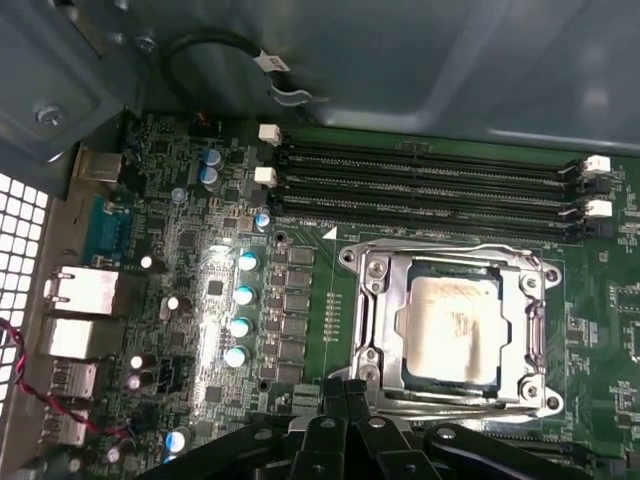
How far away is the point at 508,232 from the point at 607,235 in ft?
0.127

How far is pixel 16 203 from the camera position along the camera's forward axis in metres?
0.133

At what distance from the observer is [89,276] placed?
151mm

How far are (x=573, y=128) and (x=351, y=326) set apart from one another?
13.4 centimetres

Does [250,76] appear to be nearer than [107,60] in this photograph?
No

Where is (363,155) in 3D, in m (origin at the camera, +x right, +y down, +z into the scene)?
(0.022, -0.042, 0.187)

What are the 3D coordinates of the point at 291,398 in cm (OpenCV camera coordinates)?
(-1.1, 6.7, 17.1)

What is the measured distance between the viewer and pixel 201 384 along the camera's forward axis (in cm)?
17.2

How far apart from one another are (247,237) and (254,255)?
0.012 m

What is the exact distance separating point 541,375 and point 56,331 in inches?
7.76

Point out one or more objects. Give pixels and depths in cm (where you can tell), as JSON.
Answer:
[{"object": "thin wire locking lever", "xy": [450, 249]}, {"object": "cpu cover", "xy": [379, 301], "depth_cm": 17.4}]

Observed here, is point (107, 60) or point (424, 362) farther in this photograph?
point (424, 362)

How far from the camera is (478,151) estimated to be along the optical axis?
19.1 centimetres

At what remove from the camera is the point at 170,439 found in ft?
0.524

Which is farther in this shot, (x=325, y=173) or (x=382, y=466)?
(x=325, y=173)

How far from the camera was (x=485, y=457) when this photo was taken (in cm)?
9.7

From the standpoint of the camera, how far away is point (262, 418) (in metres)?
0.168

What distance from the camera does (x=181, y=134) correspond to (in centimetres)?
19.2
